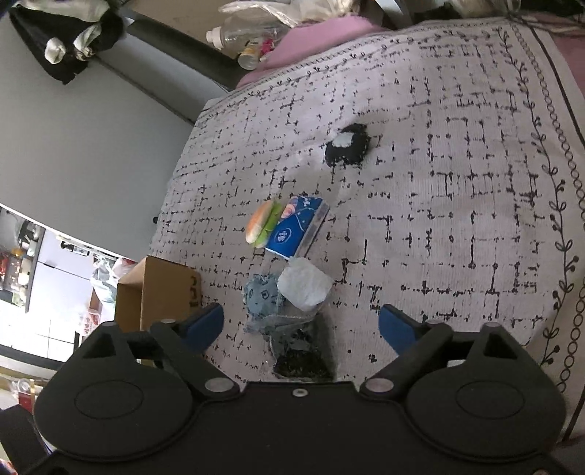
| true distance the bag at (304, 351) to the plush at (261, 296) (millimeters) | 75 |
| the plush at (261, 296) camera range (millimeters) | 273 |
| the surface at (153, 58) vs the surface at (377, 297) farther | surface at (153, 58) |
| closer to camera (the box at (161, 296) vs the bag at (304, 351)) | bag |
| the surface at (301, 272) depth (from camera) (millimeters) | 239 |
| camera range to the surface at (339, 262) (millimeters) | 257 |
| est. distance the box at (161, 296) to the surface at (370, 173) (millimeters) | 299 |
